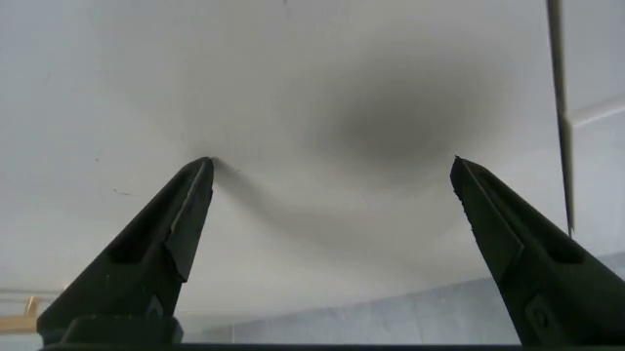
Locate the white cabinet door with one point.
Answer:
[322, 88]

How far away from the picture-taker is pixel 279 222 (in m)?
0.189

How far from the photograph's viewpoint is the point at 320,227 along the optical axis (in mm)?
199
